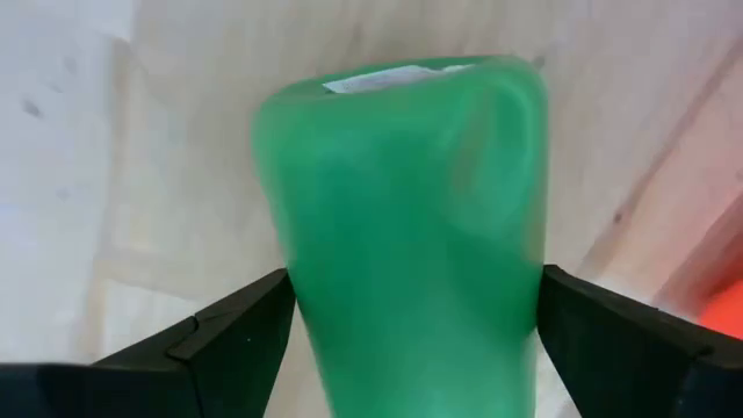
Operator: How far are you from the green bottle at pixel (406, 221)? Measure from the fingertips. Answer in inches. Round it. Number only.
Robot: 1
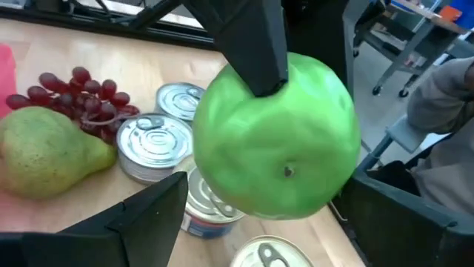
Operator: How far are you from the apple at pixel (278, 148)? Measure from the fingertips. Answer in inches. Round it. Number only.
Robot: 1
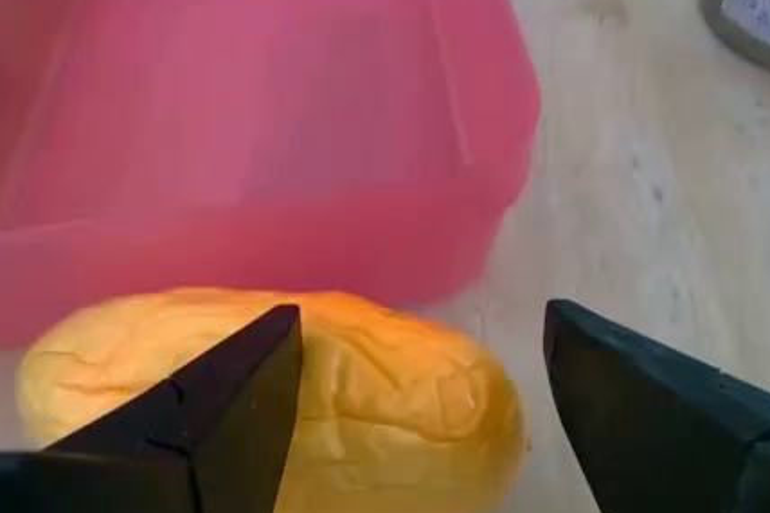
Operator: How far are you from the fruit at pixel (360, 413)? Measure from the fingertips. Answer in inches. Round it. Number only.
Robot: 1
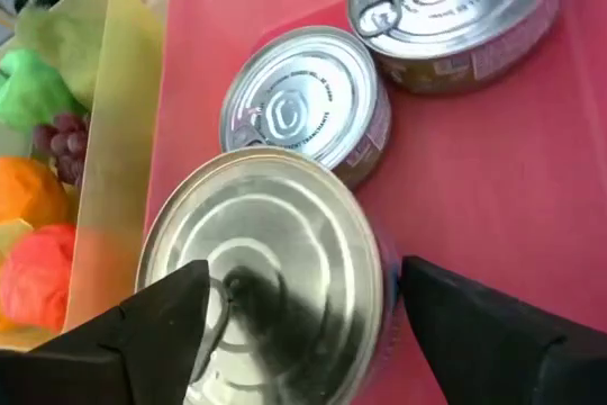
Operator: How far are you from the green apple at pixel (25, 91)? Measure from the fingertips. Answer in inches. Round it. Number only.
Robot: 11
